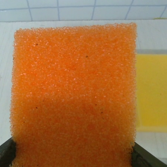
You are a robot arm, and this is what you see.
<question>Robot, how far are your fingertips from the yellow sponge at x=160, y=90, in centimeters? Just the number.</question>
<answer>11.8</answer>
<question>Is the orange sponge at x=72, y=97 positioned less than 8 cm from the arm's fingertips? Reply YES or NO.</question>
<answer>YES.</answer>
